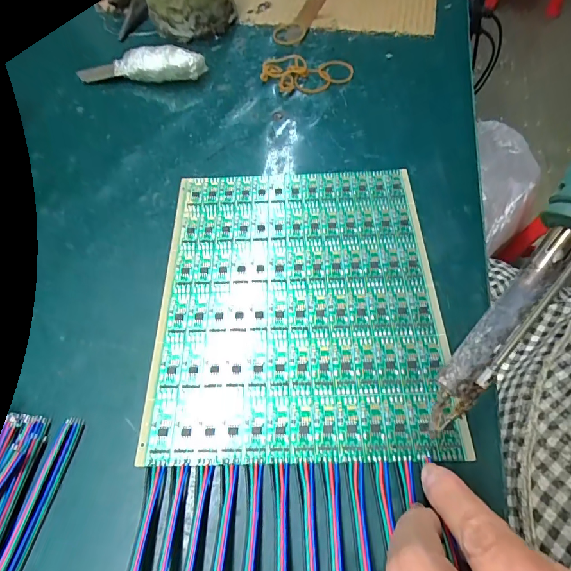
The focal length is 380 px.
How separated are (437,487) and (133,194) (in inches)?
10.38

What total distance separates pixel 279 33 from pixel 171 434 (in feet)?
1.251

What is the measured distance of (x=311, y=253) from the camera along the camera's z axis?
0.247m

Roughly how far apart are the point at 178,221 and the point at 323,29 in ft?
0.851

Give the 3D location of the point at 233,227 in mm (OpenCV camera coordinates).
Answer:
(-35, -40, 261)

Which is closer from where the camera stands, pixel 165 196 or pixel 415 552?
pixel 415 552

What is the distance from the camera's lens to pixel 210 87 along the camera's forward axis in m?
0.342

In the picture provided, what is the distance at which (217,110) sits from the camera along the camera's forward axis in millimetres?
326

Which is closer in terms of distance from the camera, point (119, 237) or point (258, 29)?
point (119, 237)

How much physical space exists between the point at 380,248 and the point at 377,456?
125 millimetres

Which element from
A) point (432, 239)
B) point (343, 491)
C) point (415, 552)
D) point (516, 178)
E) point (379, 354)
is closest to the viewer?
point (415, 552)

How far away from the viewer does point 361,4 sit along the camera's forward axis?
539 millimetres

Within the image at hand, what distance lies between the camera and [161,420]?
199mm

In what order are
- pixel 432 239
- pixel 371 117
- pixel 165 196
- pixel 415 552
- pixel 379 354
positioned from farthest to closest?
pixel 371 117, pixel 165 196, pixel 432 239, pixel 379 354, pixel 415 552

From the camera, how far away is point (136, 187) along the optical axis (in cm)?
28.6

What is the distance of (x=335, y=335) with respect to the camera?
0.717 feet

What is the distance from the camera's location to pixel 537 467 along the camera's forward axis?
0.218 metres

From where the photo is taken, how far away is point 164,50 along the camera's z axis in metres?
0.331

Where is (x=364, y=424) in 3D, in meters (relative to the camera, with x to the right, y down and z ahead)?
(0.040, 0.071, 0.194)

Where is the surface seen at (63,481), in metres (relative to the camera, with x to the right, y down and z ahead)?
(-0.111, 0.098, 0.190)

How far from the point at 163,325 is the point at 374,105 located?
0.821 feet

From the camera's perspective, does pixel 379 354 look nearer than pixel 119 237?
Yes

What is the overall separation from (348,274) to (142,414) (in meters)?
0.143
